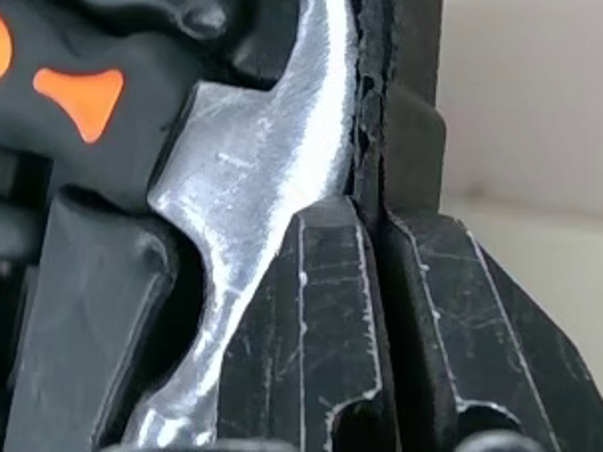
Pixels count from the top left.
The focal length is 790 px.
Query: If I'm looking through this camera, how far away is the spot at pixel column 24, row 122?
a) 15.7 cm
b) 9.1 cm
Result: a
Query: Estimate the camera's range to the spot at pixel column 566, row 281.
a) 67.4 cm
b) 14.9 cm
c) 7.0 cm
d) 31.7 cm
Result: b
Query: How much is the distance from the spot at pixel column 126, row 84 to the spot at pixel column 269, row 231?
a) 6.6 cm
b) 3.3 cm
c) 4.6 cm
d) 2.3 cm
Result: c
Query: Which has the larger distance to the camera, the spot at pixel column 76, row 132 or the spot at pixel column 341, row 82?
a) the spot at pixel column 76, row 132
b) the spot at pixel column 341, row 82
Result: a
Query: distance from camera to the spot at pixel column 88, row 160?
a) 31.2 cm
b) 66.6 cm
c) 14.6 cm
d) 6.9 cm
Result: c
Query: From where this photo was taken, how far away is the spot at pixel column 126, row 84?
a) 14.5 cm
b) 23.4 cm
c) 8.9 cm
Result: a
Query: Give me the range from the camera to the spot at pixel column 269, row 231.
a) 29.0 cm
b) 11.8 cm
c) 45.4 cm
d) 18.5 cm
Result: b
